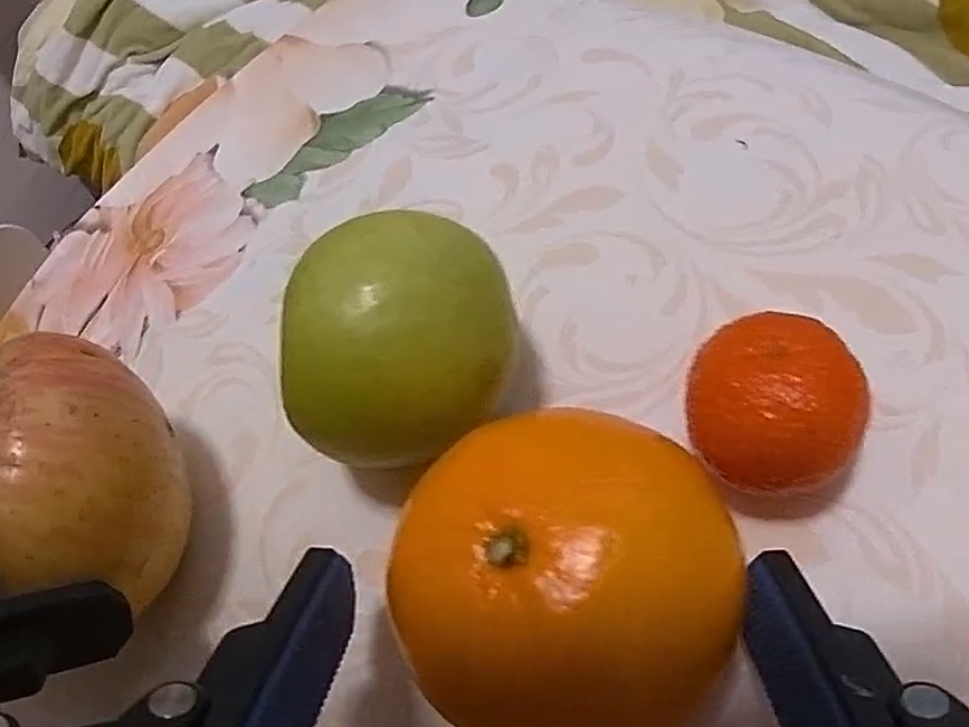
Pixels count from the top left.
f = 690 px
Query: If the green apple were pushed straight toward the orange at (563, 570), which way would it move from the camera's view, left or right?
Result: Right.
Query: Is it wrong to say that the green apple sits left of the orange at (563, 570) from the camera's point of view?
Result: No.
